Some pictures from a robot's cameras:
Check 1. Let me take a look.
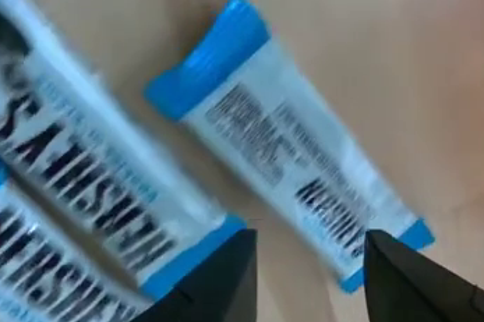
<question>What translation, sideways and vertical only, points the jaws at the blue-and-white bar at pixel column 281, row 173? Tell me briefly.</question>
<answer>Correction is 10 millimetres left and 14 millimetres up.</answer>
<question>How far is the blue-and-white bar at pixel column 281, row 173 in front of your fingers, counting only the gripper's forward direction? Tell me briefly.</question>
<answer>20 millimetres ahead.</answer>
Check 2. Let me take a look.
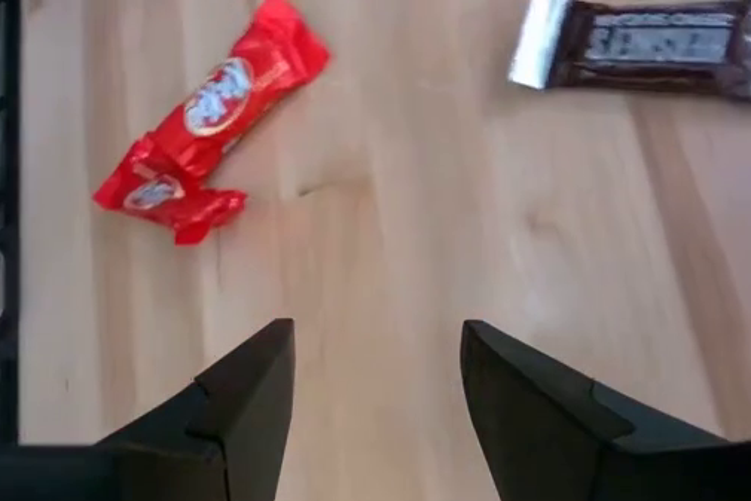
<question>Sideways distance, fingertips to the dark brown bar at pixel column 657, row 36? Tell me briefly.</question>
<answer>Looks like 81 millimetres right.</answer>
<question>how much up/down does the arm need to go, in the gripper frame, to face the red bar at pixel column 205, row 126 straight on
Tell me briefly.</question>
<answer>Roughly 38 millimetres up.</answer>
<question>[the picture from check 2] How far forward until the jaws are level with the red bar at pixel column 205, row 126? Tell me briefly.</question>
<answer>It's 114 millimetres.</answer>
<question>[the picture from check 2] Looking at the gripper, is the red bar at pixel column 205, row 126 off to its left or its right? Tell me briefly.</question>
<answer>Left.</answer>
